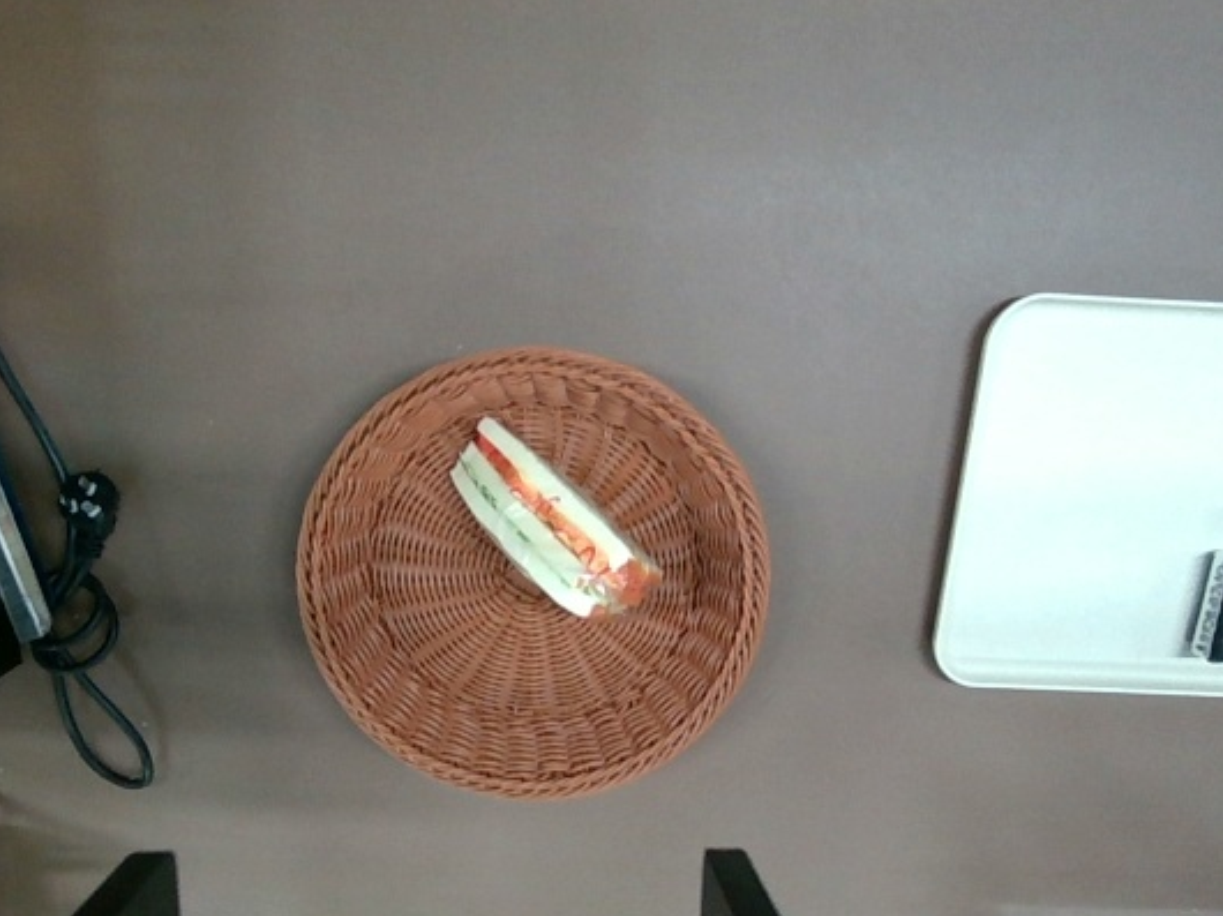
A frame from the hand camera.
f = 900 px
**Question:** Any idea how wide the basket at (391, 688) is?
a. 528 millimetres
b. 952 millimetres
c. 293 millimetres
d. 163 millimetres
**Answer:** c

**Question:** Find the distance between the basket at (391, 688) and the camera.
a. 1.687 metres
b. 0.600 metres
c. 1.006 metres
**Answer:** b

